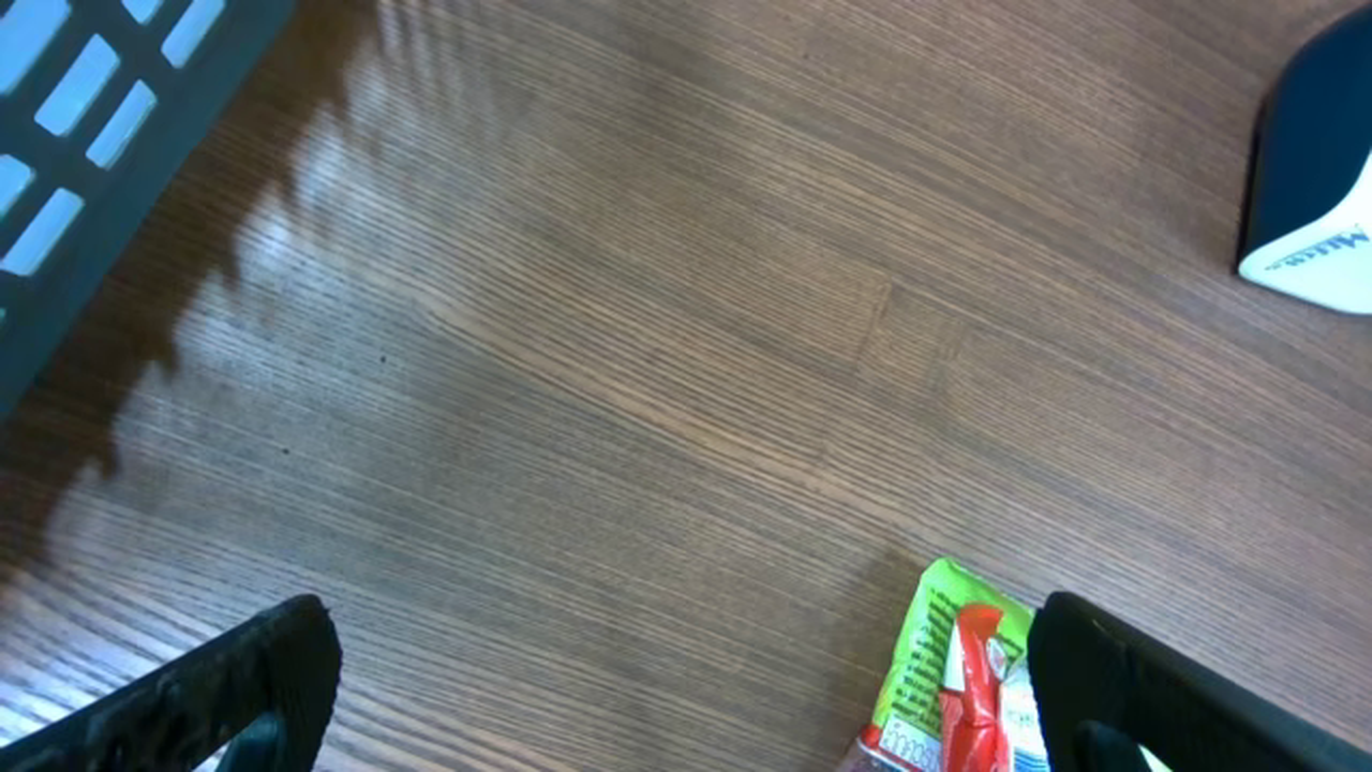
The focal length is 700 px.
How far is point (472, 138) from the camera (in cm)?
26.5
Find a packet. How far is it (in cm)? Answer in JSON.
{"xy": [959, 676], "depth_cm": 25.1}
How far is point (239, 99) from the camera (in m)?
0.252
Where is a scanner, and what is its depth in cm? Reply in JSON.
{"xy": [1319, 183], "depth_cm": 28.2}
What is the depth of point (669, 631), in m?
0.256
